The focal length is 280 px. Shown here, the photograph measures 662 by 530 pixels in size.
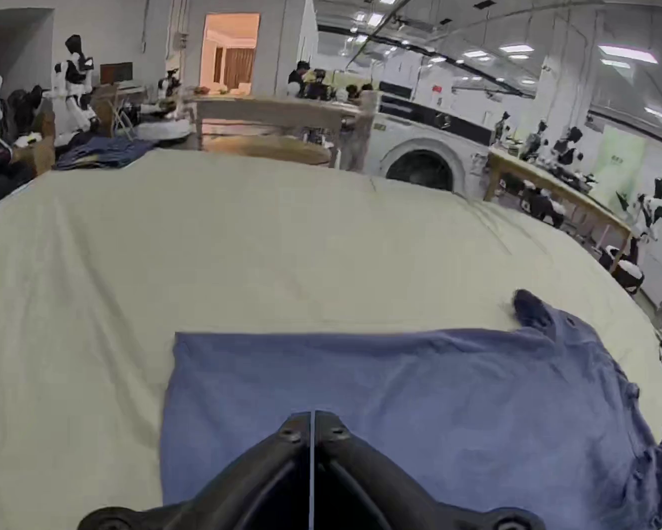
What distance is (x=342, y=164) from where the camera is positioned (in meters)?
1.519

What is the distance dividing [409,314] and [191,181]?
525 mm

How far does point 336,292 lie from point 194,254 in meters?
0.194

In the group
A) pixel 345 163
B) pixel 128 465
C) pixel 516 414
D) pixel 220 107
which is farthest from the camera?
pixel 345 163

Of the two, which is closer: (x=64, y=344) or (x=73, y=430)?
(x=73, y=430)

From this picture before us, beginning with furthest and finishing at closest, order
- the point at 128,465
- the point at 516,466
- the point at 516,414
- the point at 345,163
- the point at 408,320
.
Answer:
the point at 345,163
the point at 408,320
the point at 516,414
the point at 516,466
the point at 128,465

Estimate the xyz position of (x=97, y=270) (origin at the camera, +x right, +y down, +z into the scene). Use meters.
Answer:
(-0.292, 0.001, 0.280)

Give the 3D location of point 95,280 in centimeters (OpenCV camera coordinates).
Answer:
(-28.2, 1.3, 26.6)

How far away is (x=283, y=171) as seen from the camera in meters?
0.725

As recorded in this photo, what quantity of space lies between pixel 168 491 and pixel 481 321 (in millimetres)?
397

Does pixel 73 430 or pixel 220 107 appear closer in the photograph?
pixel 73 430

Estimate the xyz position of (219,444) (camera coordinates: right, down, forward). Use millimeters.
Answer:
(-80, 130, 169)

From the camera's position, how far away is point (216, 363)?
0.226 meters

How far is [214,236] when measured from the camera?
0.393m

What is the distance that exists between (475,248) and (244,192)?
49.1cm

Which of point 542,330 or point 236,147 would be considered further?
point 236,147

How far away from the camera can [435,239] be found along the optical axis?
54.1cm

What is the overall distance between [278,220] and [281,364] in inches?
11.40

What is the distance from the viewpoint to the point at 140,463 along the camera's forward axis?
0.455 ft

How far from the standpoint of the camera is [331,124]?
1279 millimetres

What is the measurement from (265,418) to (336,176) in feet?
2.268

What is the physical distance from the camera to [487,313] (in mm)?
375

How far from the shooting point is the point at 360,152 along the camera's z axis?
1326mm
